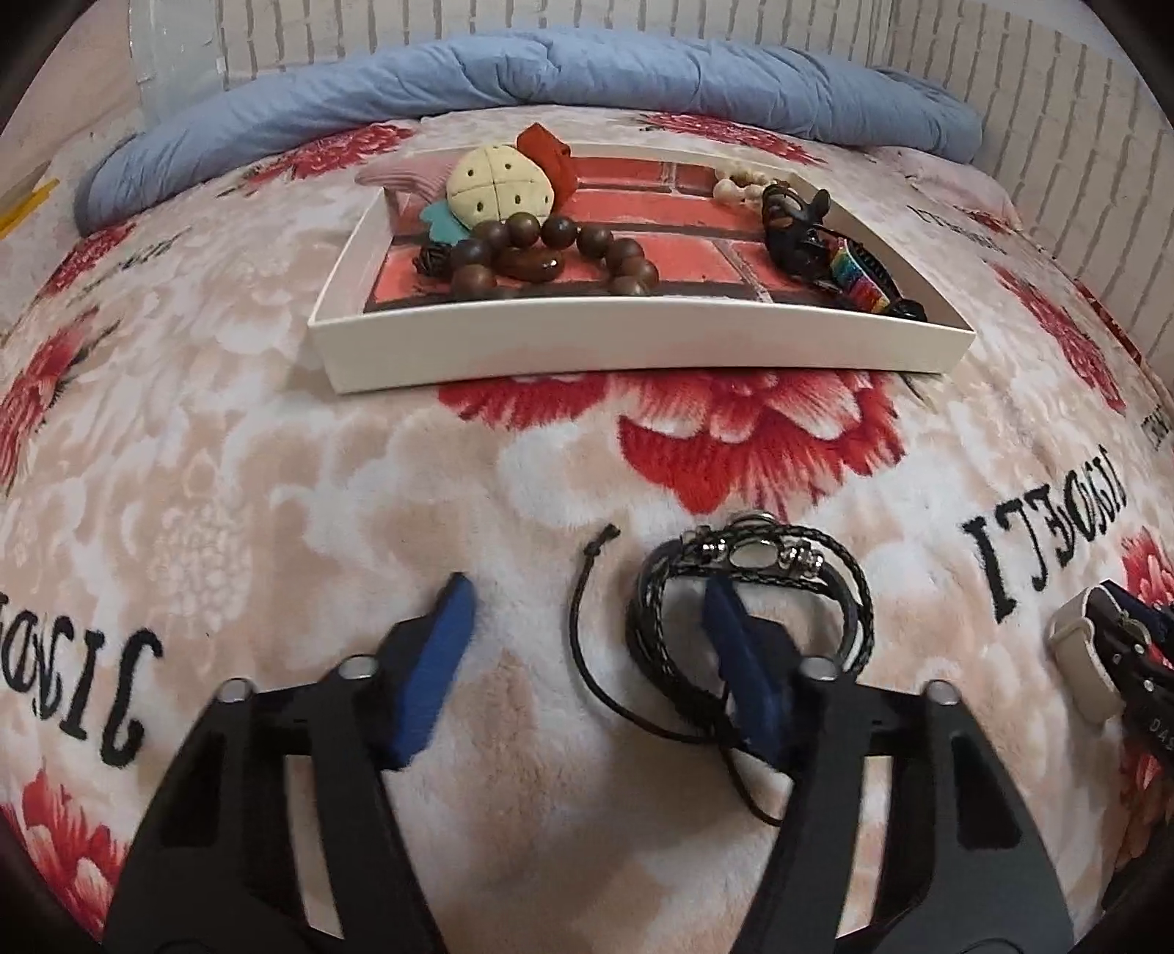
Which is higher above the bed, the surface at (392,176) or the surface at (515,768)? The surface at (392,176).
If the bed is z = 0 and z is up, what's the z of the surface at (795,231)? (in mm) 19 mm.
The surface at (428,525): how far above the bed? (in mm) 0 mm.
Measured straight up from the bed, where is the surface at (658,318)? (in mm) 29 mm.
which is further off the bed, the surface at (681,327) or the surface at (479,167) The surface at (479,167).
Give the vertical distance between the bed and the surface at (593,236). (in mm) 19 mm.
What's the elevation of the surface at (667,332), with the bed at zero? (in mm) 22 mm.
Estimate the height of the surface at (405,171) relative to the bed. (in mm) 44 mm.
